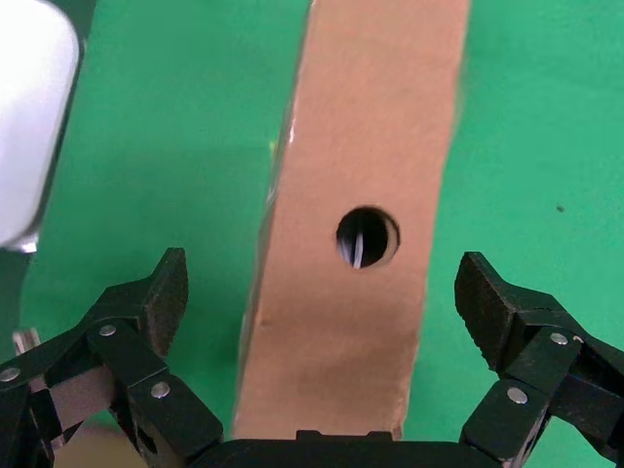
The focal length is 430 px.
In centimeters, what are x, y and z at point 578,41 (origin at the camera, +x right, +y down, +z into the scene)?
(26.4, -19.1, 42.9)

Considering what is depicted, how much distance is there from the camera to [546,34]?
428 mm

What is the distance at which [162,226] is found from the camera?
1.270ft

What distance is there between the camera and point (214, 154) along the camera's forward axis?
395 mm

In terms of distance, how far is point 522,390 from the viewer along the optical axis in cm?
8.6

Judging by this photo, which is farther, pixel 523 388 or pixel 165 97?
pixel 165 97

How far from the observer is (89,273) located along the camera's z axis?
0.382 meters

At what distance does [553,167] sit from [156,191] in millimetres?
379

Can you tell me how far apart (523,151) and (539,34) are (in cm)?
12.1

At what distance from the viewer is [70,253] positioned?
38.3 centimetres

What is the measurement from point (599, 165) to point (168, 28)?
17.18 inches

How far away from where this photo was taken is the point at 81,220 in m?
0.386

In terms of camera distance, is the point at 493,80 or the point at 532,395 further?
the point at 493,80

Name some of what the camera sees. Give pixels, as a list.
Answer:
- box (365, 214)

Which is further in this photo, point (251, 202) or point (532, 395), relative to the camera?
point (251, 202)

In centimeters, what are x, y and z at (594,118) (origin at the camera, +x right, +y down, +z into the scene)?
(27.5, -11.3, 42.2)

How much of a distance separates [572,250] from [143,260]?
1.321ft

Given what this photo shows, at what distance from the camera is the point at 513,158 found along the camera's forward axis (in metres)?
0.416
